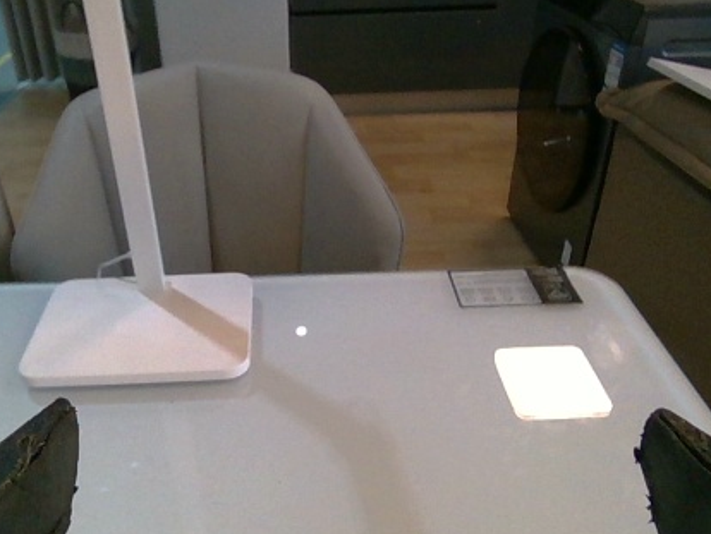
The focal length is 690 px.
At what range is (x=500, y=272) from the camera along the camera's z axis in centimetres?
82.1

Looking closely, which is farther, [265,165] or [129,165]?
[265,165]

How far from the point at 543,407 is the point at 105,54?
504mm

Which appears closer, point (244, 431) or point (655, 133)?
point (244, 431)

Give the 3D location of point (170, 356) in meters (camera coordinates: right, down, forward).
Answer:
(-0.177, 0.086, 0.644)

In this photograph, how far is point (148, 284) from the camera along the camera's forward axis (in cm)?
72.5

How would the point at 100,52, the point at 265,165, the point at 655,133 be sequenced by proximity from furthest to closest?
the point at 655,133, the point at 265,165, the point at 100,52

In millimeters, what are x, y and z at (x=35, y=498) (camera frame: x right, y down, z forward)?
(-40, 29, 81)

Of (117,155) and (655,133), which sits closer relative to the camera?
(117,155)

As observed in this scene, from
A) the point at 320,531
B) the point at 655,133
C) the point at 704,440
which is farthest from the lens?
the point at 655,133

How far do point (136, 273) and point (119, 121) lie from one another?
0.171 meters

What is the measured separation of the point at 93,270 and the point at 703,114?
1237mm

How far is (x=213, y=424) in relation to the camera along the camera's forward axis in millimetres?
598

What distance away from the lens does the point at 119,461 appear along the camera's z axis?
1.830ft

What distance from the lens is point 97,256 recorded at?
34.69 inches

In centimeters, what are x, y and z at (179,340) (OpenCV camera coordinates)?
(-17.4, 7.3, 66.5)

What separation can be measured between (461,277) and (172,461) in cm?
40.3

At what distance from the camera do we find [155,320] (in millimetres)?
690

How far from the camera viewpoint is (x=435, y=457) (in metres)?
0.578

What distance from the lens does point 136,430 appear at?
1.935 feet

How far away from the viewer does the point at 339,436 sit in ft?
1.943

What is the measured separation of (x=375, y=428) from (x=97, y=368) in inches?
10.43

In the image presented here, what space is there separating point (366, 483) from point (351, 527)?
4.5 cm
